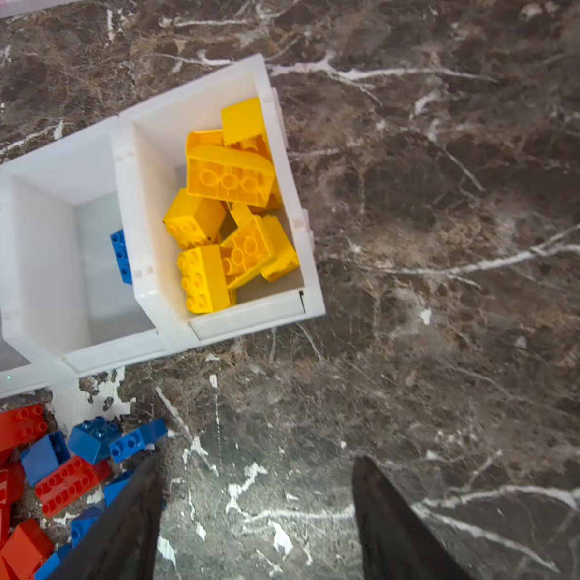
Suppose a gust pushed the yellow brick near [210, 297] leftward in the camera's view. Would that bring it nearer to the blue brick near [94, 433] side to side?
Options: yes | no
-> yes
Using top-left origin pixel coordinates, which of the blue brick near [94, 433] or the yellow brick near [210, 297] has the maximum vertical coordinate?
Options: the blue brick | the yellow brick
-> the blue brick
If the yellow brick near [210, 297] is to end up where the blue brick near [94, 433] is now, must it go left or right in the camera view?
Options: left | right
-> left
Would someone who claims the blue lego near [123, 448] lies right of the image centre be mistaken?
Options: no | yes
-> yes
